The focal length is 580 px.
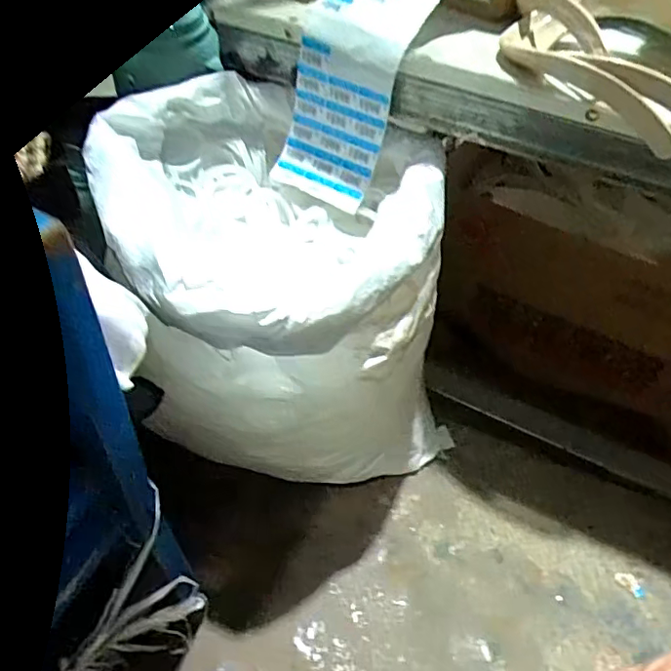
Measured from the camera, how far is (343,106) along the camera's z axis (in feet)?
2.043

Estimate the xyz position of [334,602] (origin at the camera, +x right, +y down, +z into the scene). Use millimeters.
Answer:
(-2, 307, 668)

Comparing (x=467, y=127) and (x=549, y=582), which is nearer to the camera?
(x=467, y=127)

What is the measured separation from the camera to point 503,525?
0.747 m

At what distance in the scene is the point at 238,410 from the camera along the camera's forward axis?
0.545 meters

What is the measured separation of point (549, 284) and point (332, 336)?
58.7 centimetres

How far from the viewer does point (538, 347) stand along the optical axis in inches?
39.10

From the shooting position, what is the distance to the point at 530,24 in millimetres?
572

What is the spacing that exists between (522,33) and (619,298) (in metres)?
0.461

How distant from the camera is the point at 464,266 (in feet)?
3.152

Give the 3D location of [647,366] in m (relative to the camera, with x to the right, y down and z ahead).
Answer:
(0.499, 0.049, 0.930)

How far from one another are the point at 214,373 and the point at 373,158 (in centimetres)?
29.4

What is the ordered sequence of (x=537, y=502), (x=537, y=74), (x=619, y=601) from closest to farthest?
(x=537, y=74)
(x=619, y=601)
(x=537, y=502)

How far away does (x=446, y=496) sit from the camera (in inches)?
30.40

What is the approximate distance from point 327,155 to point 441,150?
12.6 cm

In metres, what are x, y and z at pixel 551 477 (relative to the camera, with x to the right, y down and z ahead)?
(0.295, 0.194, 0.792)

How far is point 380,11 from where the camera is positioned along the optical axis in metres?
0.619

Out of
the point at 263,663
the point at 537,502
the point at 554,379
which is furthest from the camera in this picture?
the point at 554,379

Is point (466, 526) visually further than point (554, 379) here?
No

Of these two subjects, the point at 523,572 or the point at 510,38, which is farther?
the point at 523,572

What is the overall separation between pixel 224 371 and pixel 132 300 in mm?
124

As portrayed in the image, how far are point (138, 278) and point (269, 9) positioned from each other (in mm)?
348

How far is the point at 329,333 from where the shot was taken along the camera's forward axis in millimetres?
479
